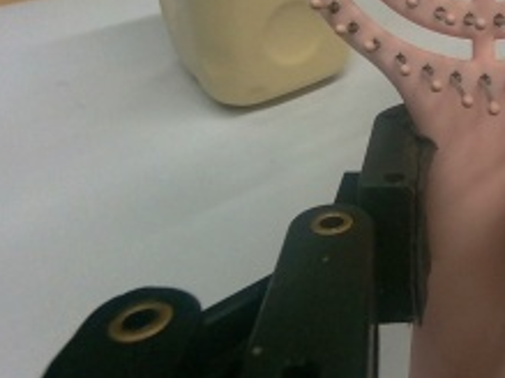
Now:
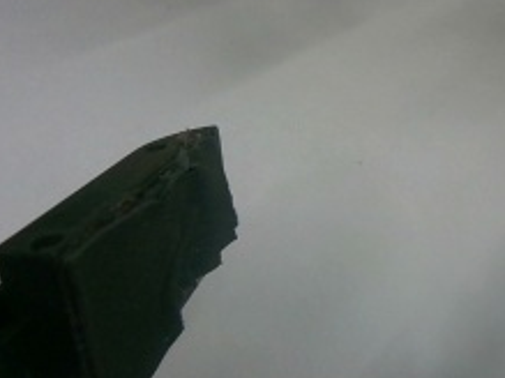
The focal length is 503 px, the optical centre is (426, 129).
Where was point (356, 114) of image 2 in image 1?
hidden
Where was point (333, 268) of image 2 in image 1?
out of view
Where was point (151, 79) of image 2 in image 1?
[243, 251]
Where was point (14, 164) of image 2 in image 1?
hidden
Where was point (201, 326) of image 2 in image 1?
out of view
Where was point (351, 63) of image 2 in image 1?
hidden
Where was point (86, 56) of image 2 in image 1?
[190, 221]
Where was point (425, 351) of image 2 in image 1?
out of view
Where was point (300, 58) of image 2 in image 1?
hidden
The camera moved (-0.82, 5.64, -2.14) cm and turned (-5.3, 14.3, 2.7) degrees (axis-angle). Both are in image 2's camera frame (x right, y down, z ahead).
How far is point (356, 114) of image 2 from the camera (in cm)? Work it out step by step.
In image 1: hidden, so can't triangulate
Depth by eye ≈ 21.4 cm
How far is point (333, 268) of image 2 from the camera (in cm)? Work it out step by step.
In image 1: out of view, so can't triangulate
Depth by eye ≈ 16.3 cm
